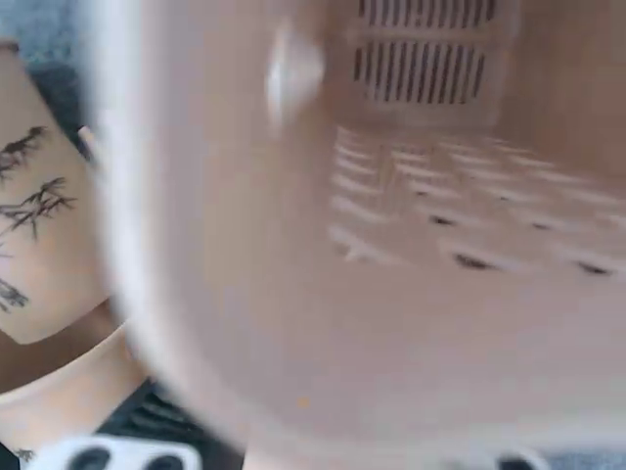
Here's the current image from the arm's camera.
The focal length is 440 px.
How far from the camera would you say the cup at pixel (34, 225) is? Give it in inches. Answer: Its depth is about 5.7 inches.
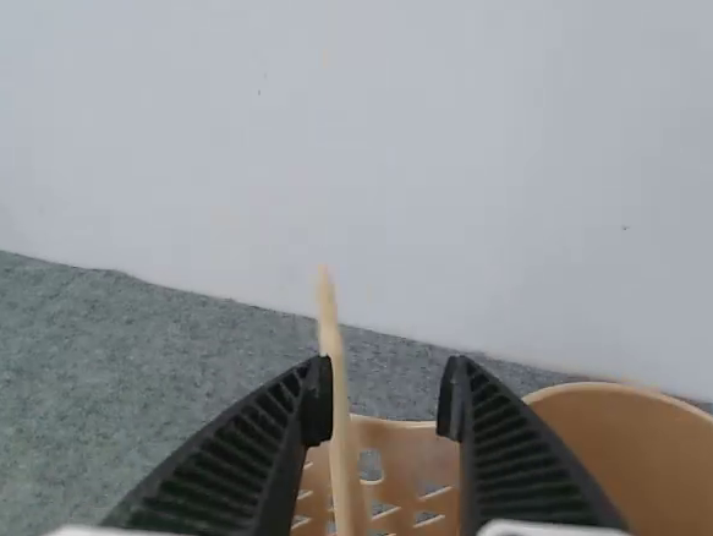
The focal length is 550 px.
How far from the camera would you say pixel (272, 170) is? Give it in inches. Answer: Its depth is about 16.3 inches.
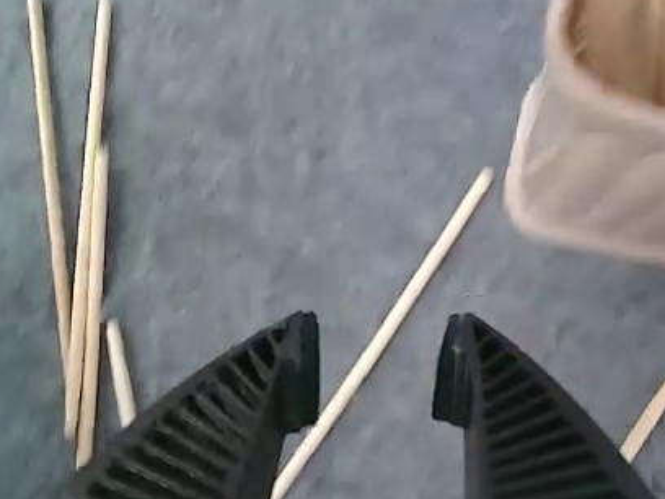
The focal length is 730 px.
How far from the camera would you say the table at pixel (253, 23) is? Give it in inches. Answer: Its depth is about 13.0 inches.
